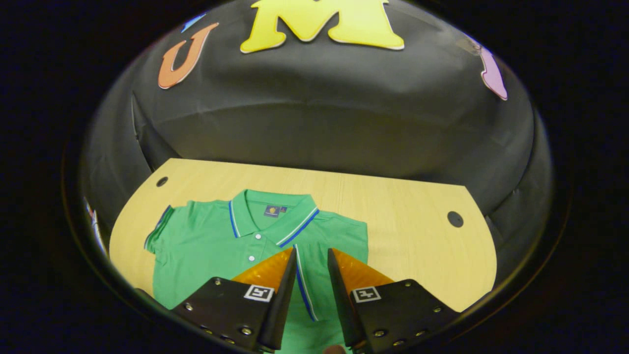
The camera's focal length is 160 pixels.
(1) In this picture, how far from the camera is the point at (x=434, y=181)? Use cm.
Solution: That's 36.9 cm.
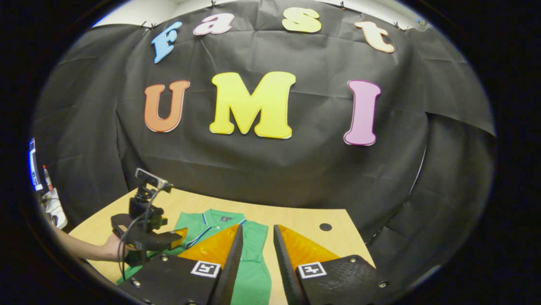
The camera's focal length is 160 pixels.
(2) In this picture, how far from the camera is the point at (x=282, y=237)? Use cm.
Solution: That's 11.5 cm.
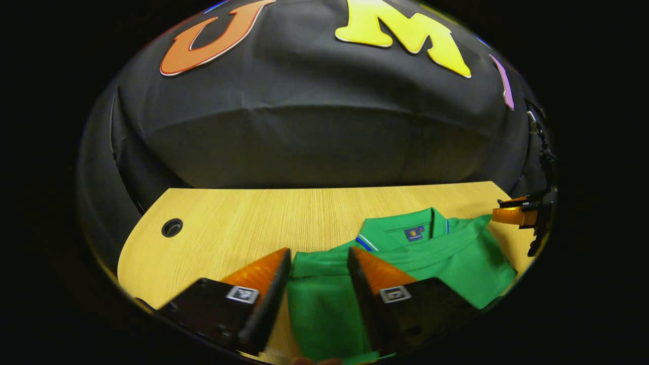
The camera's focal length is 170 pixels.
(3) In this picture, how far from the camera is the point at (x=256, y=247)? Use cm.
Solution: That's 19.6 cm.
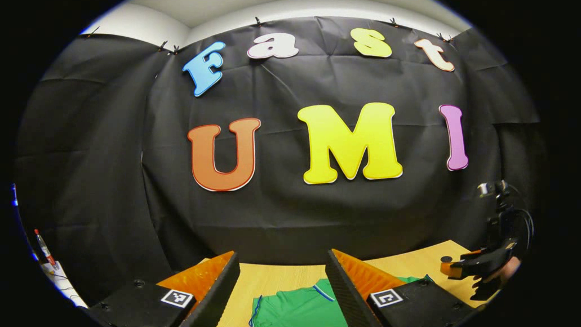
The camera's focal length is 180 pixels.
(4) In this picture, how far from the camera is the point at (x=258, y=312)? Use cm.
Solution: That's 30.1 cm.
